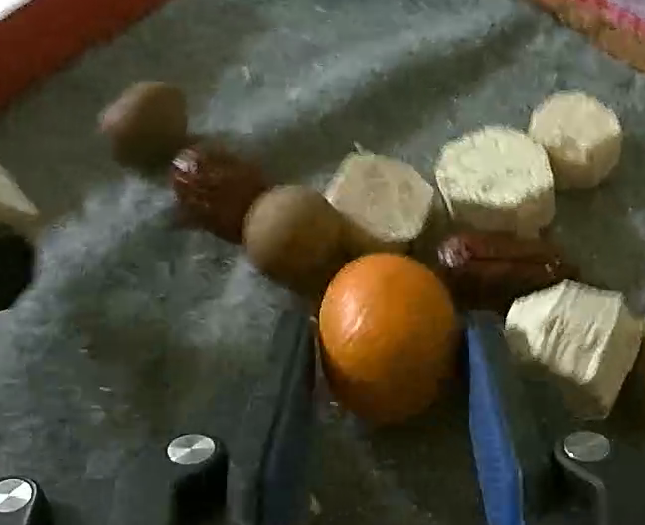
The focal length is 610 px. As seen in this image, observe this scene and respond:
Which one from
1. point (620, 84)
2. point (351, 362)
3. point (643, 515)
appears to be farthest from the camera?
point (620, 84)

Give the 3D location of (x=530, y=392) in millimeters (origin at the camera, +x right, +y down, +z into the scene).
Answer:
(33, 22, 93)

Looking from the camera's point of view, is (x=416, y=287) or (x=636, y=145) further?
(x=636, y=145)

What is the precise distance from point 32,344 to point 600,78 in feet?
0.583

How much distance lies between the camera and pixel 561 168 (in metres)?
0.147

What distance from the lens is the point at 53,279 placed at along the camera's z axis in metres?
0.152

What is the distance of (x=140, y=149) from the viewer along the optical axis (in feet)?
0.528

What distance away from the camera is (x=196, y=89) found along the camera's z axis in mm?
185

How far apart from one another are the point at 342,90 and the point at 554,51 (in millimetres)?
69

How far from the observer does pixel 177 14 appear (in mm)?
206

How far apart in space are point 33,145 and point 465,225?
13.6 cm

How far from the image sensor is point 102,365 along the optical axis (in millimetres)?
140

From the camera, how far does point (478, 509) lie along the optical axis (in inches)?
4.63

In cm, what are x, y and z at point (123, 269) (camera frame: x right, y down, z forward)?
(-5.1, 0.3, 15.3)

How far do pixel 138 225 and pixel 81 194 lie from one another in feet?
0.077

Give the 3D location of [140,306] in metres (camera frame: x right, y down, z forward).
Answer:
(-0.045, 0.012, 0.148)

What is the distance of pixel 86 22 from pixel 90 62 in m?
0.015

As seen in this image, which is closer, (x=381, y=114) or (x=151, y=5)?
(x=381, y=114)

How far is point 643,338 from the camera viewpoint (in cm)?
11.2

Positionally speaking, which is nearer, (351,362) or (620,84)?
(351,362)

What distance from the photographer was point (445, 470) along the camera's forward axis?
122 millimetres

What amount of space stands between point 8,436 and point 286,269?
8.0 cm

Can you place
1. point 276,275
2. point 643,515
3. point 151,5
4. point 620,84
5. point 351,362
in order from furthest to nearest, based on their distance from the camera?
point 151,5 > point 620,84 > point 276,275 > point 351,362 > point 643,515
